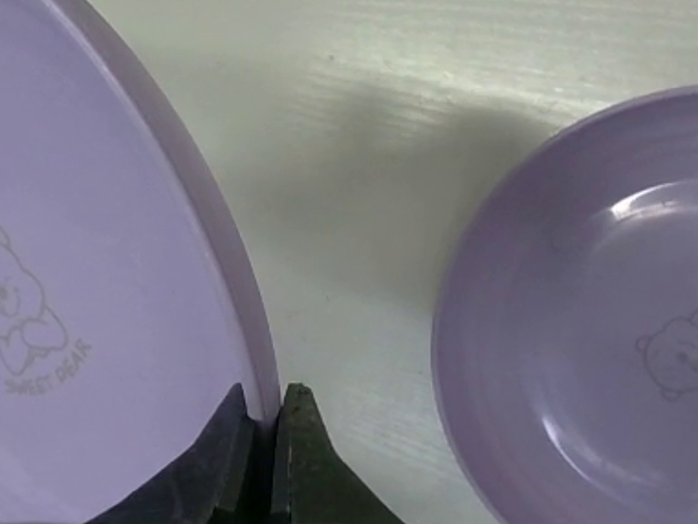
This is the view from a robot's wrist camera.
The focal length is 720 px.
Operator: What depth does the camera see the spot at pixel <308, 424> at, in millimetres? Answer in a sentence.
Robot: The estimated depth of the spot at pixel <308, 424> from the camera is 115 millimetres.
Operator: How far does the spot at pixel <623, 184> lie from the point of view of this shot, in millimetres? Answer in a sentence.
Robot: The distance from the camera to the spot at pixel <623, 184> is 289 millimetres.
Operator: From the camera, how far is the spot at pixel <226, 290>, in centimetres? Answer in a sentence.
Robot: In camera coordinates, the spot at pixel <226, 290> has a depth of 11.8 centimetres.
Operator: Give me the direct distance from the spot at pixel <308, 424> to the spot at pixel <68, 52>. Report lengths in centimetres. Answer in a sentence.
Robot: Taking depth into account, the spot at pixel <308, 424> and the spot at pixel <68, 52> are 8.6 centimetres apart.
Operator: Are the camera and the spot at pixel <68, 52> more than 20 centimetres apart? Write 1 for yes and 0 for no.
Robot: 0
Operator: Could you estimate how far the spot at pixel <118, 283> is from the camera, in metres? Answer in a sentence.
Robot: The depth of the spot at pixel <118, 283> is 0.159 metres.
